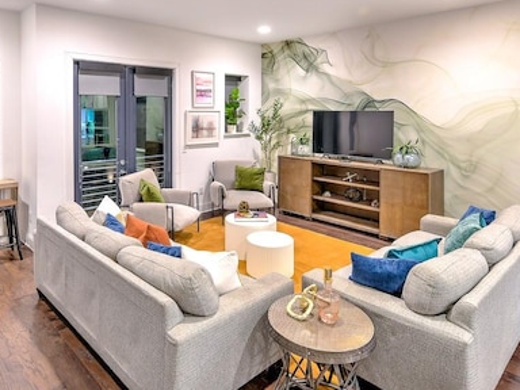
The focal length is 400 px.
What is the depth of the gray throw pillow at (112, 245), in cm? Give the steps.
Edge pixels: (90, 227), (142, 246)
True size ≈ 36.5 cm
Apparent size = √((142 - 90)² + (246 - 227)²) = 55 px
Depth = focal length × true size / apparent size = 400 × 36.5 / 55 = 265.5 cm
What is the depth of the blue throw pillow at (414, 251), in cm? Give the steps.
Edge pixels: (385, 256), (439, 243)
True size ≈ 36.1 cm
Apparent size = √((439 - 385)² + (256 - 243)²) = 56 px
Depth = focal length × true size / apparent size = 400 × 36.1 / 56 = 257.9 cm
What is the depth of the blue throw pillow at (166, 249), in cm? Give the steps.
Edge pixels: (146, 246), (182, 251)
True size ≈ 23.5 cm
Apparent size = √((182 - 146)² + (251 - 246)²) = 36 px
Depth = focal length × true size / apparent size = 400 × 23.5 / 36 = 261.1 cm
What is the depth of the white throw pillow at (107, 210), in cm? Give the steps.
Edge pixels: (93, 213), (122, 213)
True size ≈ 24.4 cm
Apparent size = 122 - 93 = 29 px
Depth = focal length × true size / apparent size = 400 × 24.4 / 29 = 336.6 cm
